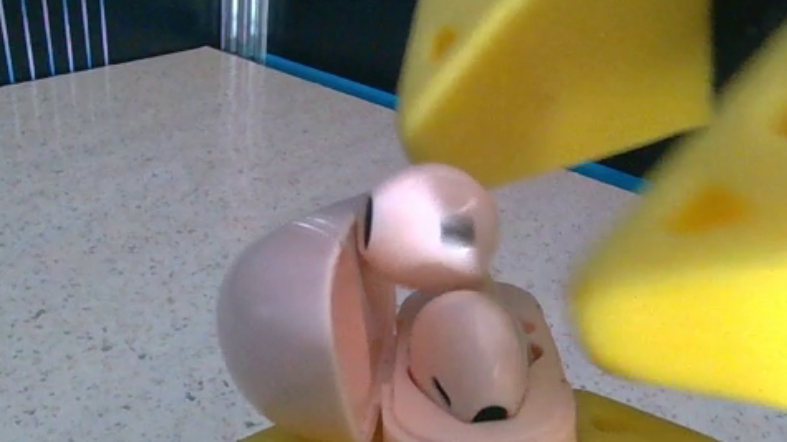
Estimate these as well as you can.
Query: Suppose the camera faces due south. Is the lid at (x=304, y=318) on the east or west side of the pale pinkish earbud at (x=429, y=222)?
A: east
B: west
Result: A
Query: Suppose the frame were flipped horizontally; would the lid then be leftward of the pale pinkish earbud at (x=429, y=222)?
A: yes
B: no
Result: B
